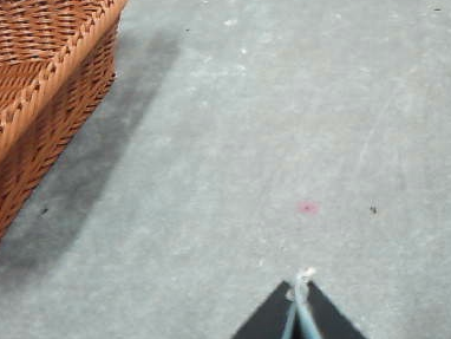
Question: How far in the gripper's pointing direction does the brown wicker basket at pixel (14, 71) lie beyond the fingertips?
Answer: Approx. 13.3 inches

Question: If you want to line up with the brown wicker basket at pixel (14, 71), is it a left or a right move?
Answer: Left

